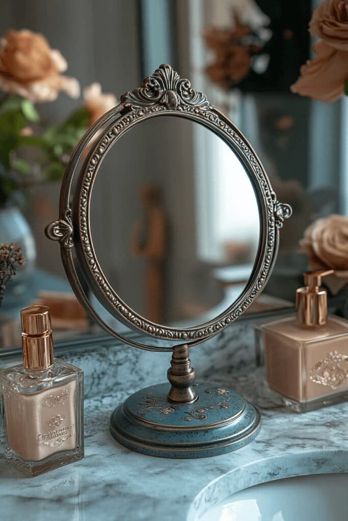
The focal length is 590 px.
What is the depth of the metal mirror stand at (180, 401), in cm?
57.7
